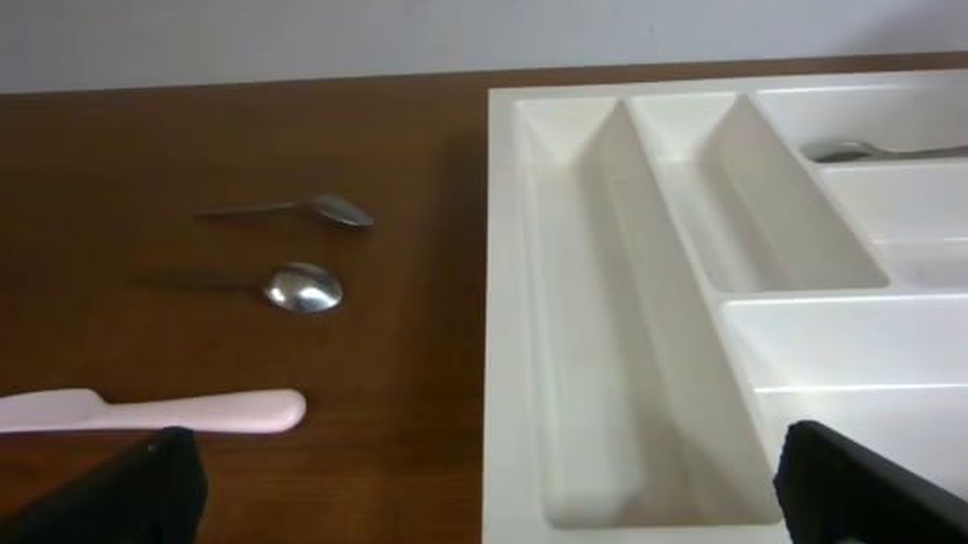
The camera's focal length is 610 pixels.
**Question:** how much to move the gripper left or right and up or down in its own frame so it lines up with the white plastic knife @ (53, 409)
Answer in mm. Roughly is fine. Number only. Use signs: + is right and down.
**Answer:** [-204, 121]

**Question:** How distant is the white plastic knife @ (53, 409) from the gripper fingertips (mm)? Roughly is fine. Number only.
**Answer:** 278

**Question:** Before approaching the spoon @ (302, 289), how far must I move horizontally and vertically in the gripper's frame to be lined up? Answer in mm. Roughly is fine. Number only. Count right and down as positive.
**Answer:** [-103, 95]

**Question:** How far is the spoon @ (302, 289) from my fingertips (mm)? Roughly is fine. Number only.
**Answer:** 254

